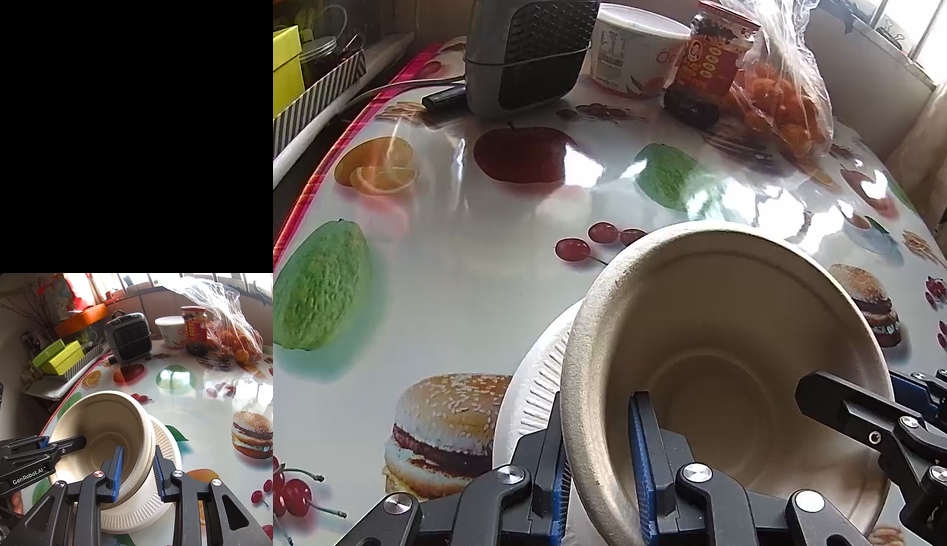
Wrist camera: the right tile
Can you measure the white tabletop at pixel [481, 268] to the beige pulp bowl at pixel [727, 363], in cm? 13.8 centimetres
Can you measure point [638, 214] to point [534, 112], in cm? 15.2 centimetres
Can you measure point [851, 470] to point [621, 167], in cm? 25.4 centimetres
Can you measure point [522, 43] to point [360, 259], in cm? 18.9 centimetres
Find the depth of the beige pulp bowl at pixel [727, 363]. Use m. 0.150 metres
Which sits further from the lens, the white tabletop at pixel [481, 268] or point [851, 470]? the white tabletop at pixel [481, 268]
